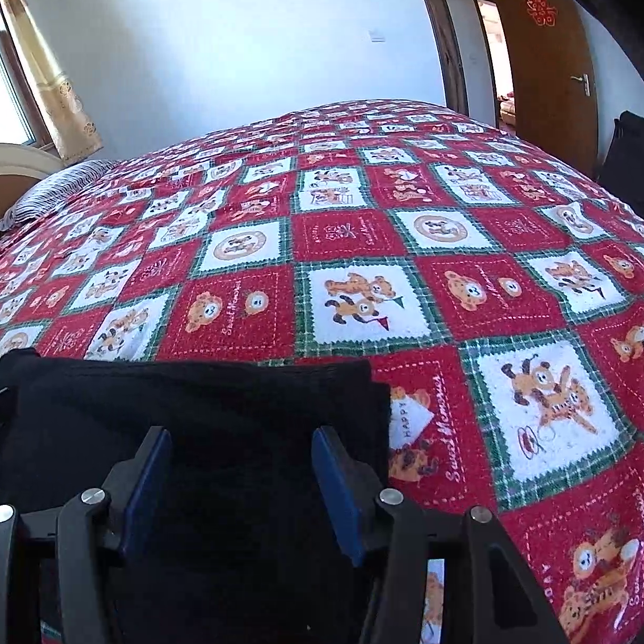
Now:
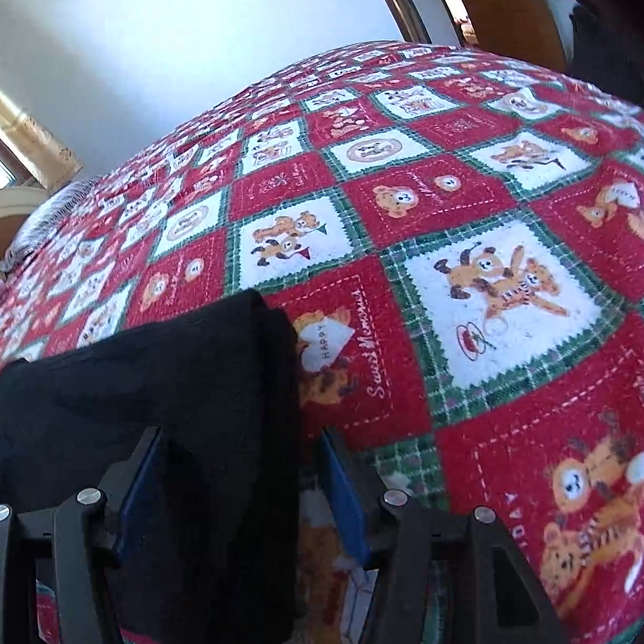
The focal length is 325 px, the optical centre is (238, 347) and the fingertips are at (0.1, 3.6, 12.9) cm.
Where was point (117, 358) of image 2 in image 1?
[187, 385]
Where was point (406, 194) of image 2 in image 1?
[475, 287]
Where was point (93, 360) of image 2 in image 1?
[153, 379]
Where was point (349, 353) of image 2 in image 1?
[429, 436]
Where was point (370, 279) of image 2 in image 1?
[449, 368]
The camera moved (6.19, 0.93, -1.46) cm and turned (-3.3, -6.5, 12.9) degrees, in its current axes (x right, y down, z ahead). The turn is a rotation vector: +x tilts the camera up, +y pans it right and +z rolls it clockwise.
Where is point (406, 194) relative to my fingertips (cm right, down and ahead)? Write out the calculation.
In image 1: (475, 287)
Lens distortion: too large to triangulate
Depth ≈ 17.0 cm
Right of the camera ≈ 10.7 cm
Down from the camera ≈ -9.8 cm
From the fingertips = (right, down, depth) - fingertips = (10.7, -9.8, 17.0) - (0.1, 3.6, 12.9) = (10.6, -13.4, 4.1) cm
Between the fingers? no
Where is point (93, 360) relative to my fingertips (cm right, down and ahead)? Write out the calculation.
In image 1: (153, 379)
Lens distortion: too large to triangulate
Depth ≈ 16.4 cm
Right of the camera ≈ -7.9 cm
Down from the camera ≈ 0.7 cm
From the fingertips = (right, down, depth) - fingertips = (-7.9, 0.7, 16.4) - (0.1, 3.6, 12.9) = (-8.0, -2.9, 3.5) cm
Between the fingers? no
